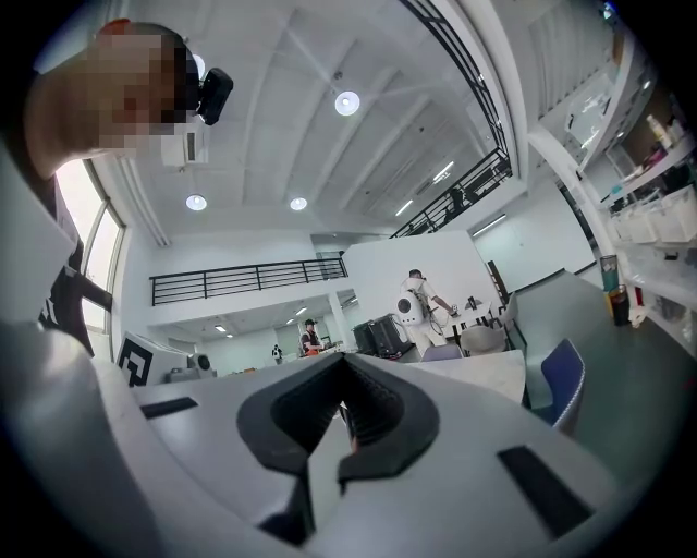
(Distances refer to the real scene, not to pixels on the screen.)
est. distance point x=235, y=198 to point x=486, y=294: 7.5m
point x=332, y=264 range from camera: 6.2m
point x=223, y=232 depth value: 4.6m
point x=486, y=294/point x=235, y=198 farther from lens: point x=235, y=198
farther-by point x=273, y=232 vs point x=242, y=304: 1.5m
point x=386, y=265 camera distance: 4.5m
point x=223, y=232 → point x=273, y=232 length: 1.7m
